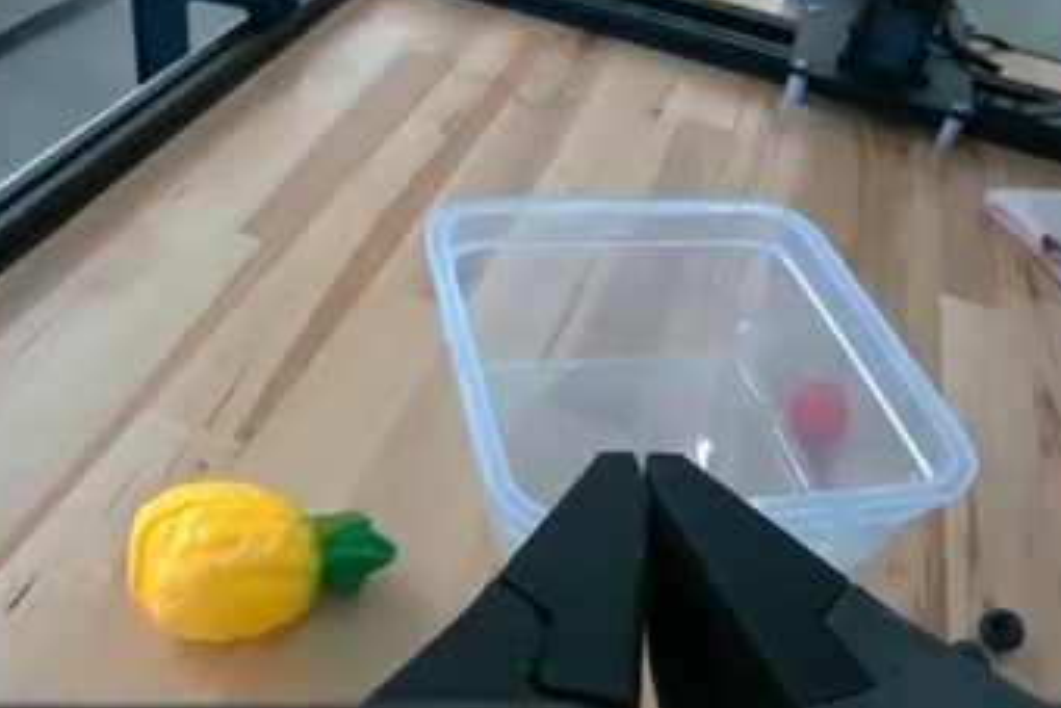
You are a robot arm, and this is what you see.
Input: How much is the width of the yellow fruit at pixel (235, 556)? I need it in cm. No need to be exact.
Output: I'd put it at 4 cm.
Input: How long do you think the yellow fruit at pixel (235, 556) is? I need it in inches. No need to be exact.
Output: Estimated 3 in.
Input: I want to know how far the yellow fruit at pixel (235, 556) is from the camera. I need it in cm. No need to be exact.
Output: 30 cm or so.
